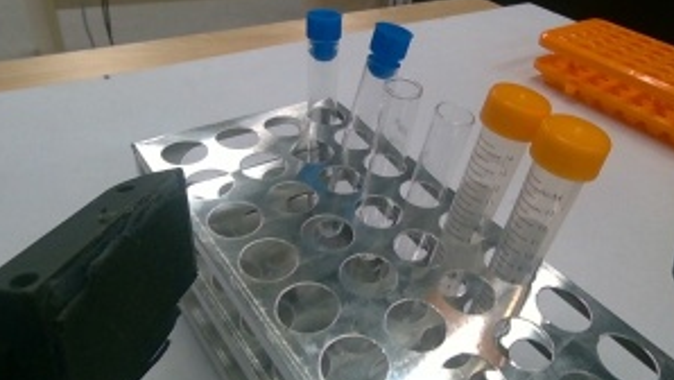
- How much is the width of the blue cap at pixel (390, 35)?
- I'd estimate 1.5 cm.
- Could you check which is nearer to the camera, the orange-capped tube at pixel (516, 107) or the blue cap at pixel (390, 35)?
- The orange-capped tube is in front.
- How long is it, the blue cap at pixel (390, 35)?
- I'd say 2.2 cm.
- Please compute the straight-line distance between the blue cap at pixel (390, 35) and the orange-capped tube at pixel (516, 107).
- Around 6.9 cm, point to point.
